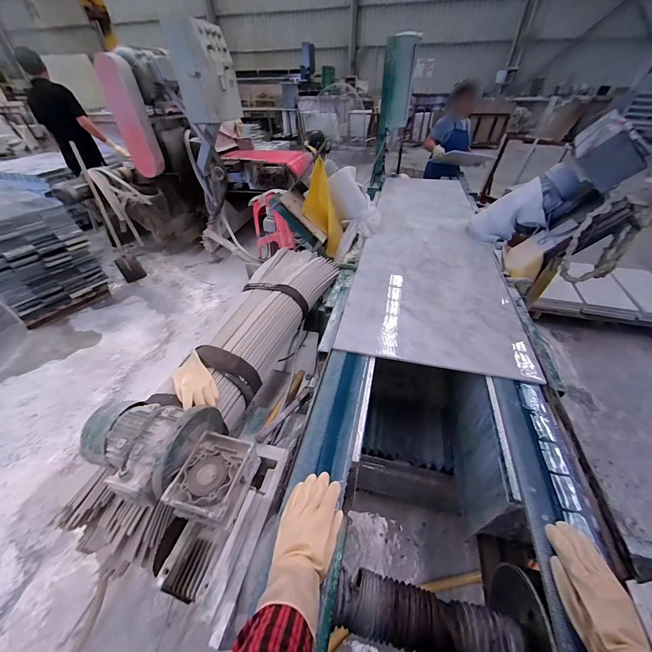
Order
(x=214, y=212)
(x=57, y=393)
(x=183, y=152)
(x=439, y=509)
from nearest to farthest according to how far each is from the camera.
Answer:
(x=439, y=509), (x=57, y=393), (x=183, y=152), (x=214, y=212)

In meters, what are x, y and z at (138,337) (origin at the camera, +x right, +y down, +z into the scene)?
(-1.312, 0.078, 1.962)

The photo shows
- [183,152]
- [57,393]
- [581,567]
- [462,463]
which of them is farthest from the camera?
[183,152]

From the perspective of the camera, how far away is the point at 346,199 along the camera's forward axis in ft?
4.63

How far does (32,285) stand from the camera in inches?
73.52

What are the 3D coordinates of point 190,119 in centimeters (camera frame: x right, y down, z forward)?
(-96.7, -147.8, 200.7)

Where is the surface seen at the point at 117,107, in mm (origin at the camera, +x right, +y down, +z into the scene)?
(-1409, -1477, 1896)

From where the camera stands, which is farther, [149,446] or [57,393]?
[57,393]

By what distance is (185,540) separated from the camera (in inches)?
22.08

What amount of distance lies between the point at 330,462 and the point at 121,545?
0.53 meters

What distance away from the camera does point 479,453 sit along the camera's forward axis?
781 mm

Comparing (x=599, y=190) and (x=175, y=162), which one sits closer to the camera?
(x=599, y=190)

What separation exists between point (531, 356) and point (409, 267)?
62.5 centimetres

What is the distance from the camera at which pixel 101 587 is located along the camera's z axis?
37.69 inches

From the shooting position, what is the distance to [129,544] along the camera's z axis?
652mm

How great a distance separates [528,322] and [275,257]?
1.08m

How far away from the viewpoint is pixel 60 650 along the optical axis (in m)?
0.87

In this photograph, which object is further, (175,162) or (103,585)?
(175,162)

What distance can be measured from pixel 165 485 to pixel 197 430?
0.11 metres

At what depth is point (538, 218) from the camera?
4.242 feet

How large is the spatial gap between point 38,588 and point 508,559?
1.52 meters

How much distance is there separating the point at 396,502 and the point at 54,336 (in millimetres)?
2371

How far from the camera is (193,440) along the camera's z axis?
1.916 feet
